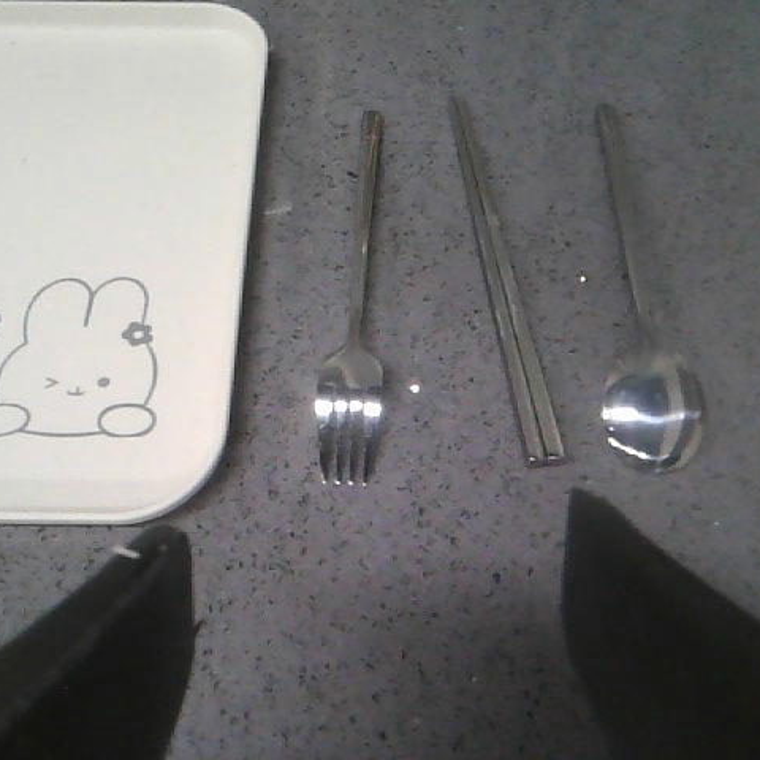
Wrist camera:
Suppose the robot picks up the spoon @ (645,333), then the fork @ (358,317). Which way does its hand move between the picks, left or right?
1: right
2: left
2

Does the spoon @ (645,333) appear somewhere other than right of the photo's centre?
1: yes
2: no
2

